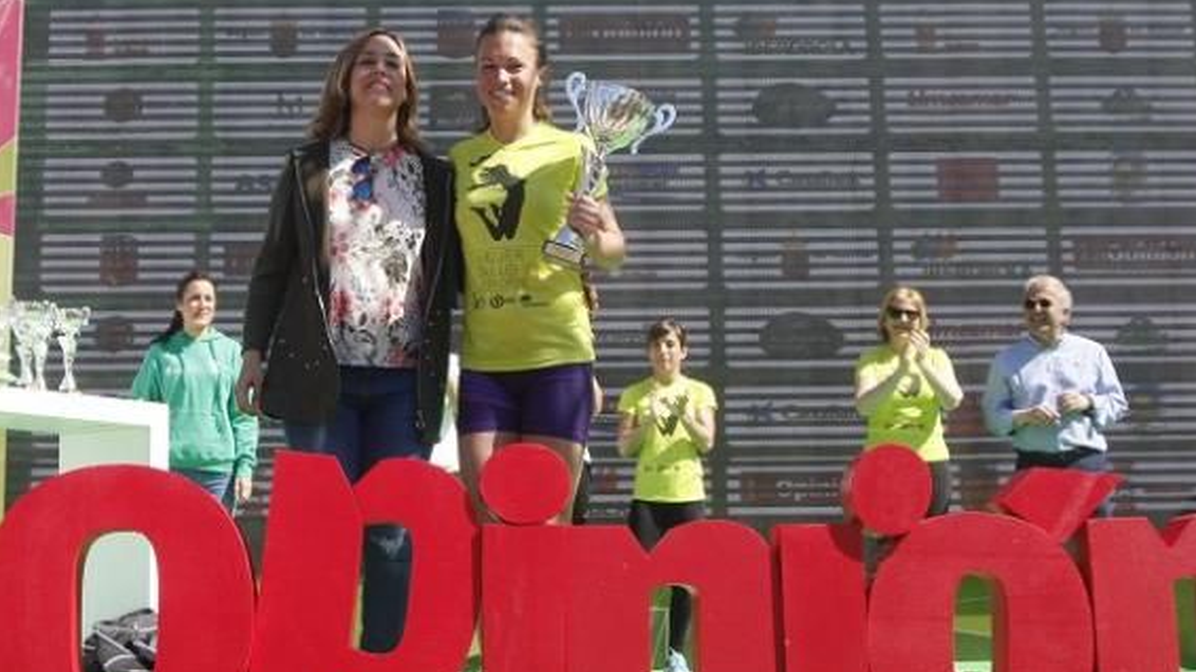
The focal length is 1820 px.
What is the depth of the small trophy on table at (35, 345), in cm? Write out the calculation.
Edges: (35, 301), (25, 386)
Actual size ≈ 35.7 cm
Apparent size = √((35 − 25)² + (386 − 301)²) = 86 px
Depth = focal length × actual size ÷ apparent size = 1820 × 35.7 ÷ 86 = 755.5 cm
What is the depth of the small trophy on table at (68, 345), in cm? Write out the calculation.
Edges: (74, 307), (62, 392)
Actual size ≈ 37.3 cm
Apparent size = √((74 − 62)² + (392 − 307)²) = 86 px
Depth = focal length × actual size ÷ apparent size = 1820 × 37.3 ÷ 86 = 789.4 cm
